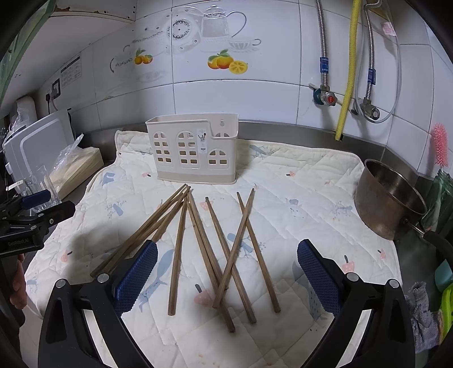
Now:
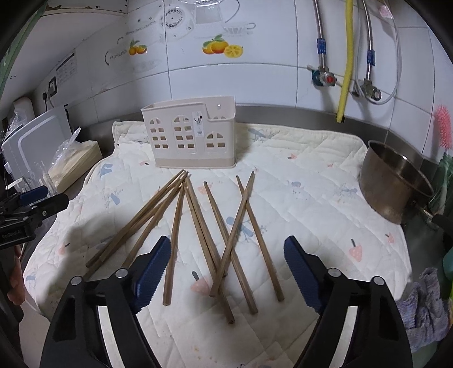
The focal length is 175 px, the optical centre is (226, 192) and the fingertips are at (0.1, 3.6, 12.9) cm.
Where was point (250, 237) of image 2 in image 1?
[250, 253]
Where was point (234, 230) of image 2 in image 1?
[235, 246]
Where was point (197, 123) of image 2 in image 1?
[201, 139]
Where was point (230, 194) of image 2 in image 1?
[231, 211]
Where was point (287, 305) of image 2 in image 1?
[283, 317]
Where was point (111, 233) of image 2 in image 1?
[115, 245]
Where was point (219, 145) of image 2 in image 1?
[221, 162]
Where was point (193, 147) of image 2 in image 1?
[196, 162]
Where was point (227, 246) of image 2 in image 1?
[228, 261]
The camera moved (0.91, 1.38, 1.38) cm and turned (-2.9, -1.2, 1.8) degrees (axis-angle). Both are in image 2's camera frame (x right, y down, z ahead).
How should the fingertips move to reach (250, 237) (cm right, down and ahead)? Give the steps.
Match in image 1: (250, 253)
Lens distortion: small
With the camera's turn undone = (250, 253) rotated by (2.9, 1.2, -1.8) degrees = (255, 243)
Parallax in y = 243 - 237 = 6 px, too small to triangulate
Depth ≈ 22.6 cm
Right of the camera ≈ 3.3 cm
Down from the camera ≈ 6.0 cm
Offset = (right, down, depth) - fingertips = (3.3, 6.0, 22.6) - (0.1, 3.6, 12.9) = (3.2, 2.4, 9.7) cm
Is that point where the fingertips would close? no
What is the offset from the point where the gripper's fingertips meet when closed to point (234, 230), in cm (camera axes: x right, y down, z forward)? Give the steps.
Match in image 1: (235, 246)
Lens distortion: small
With the camera's turn undone = (235, 246) rotated by (2.9, 1.2, -1.8) degrees = (240, 236)
Parallax in x = 240 - 234 = 6 px, too small to triangulate
Depth ≈ 22.9 cm
Right of the camera = (x - centre x) · depth / focal length = (234 - 226) · 22.9 / 175 = 1.0 cm
Down from the camera = (y - centre y) · depth / focal length = (230 - 192) · 22.9 / 175 = 5.0 cm
Offset = (right, down, depth) - fingertips = (1.0, 5.0, 22.9) - (0.1, 3.6, 12.9) = (0.9, 1.4, 10.0) cm
Is that point where the fingertips would close? no
